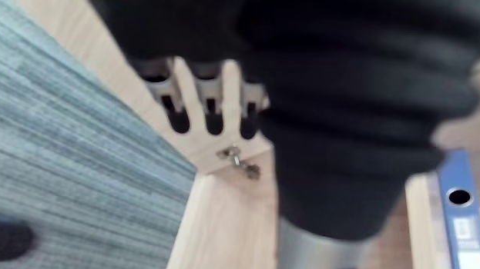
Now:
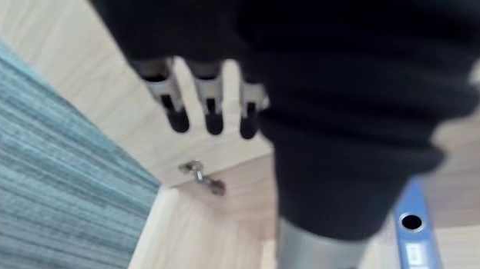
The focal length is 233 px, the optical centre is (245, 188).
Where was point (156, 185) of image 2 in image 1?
[193, 172]
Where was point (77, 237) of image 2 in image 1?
[129, 221]
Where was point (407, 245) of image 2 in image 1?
[455, 220]
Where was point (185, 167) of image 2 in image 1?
[222, 152]
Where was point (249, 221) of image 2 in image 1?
hidden
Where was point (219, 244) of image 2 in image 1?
[254, 228]
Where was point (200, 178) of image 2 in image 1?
[237, 163]
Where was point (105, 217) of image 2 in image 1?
[151, 203]
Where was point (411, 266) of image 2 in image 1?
[460, 240]
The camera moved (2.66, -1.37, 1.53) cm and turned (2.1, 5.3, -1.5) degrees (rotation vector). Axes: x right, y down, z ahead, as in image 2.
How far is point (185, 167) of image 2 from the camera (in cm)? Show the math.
Same point in image 1: (222, 152)
Lens distortion: small
Without the rotation = (222, 152) rotated by (-2.1, -5.3, 1.5) degrees = (201, 159)
Shift in x = 201 − 185 = 16 px
Pixels from centre = 201 − 245 = -44 px
Depth = (focal length × move right − pixels from centre × move ahead) ÷ shift = (233 × 2.66 − (-44) × 1.53) ÷ 16 = (619.78 − (-67.32)) ÷ 16 = 687.1 ÷ 16 = 42.9 cm
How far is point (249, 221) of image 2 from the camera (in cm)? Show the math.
Same point in image 1: hidden, so can't triangulate
Estimated depth ≈ 56.4 cm
